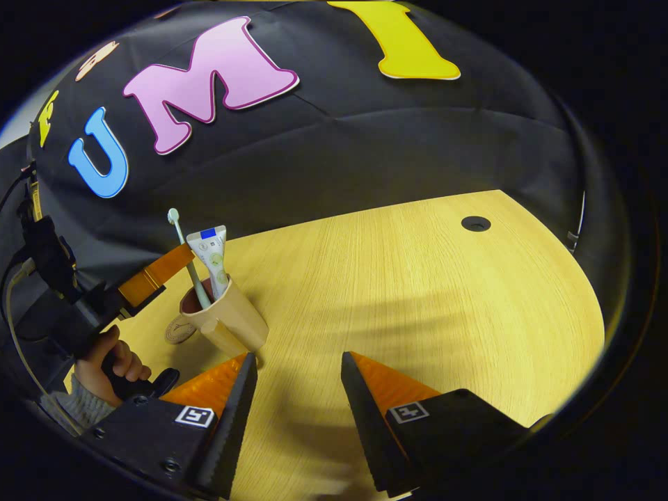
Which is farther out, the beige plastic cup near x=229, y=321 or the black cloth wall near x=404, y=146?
the black cloth wall
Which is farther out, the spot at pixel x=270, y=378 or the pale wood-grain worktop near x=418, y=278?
the pale wood-grain worktop near x=418, y=278
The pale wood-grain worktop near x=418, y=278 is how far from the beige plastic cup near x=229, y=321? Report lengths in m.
about 0.241 m
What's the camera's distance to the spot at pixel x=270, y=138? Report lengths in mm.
about 377 mm
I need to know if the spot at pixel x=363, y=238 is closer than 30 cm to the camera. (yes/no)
no
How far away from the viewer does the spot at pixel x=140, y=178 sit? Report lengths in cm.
about 41.7 cm
